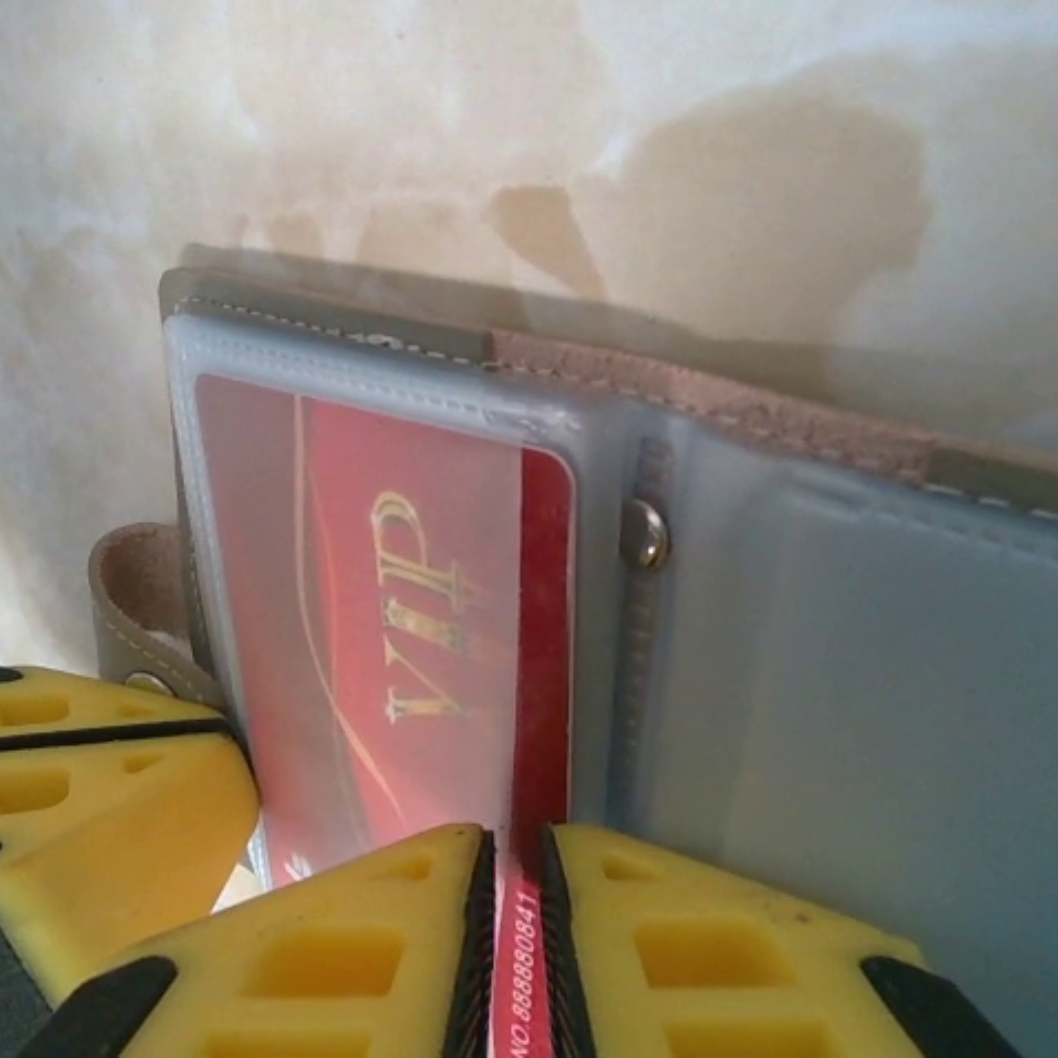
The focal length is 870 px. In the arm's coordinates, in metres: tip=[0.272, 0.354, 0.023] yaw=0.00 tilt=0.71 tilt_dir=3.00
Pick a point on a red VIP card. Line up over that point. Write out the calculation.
Red VIP card: at (408, 638)
Where the gripper would land: (532, 856)
Gap right in the image ~ -0.017 m
Gap up in the image ~ 0.022 m
Image right, in the arm's axes = (cos(yaw), sin(yaw)) = (cos(0.00), sin(0.00)) = (1.000, 0.000)
Image up, in the arm's axes = (-sin(yaw), cos(yaw)) = (0.000, 1.000)
Move = gap right * image right + gap up * image up = -0.017 * (1.000, 0.000) + 0.022 * (0.000, 1.000) = (-0.017, 0.022) m
Target = tip + move = (0.272, 0.354) + (-0.017, 0.022) = (0.255, 0.376) m
Distance to move = sqrt((-0.017)**2 + 0.022**2) = 0.028 m
Lined up before the move (within 0.02 m)? 0.028 >= 0.02, so no
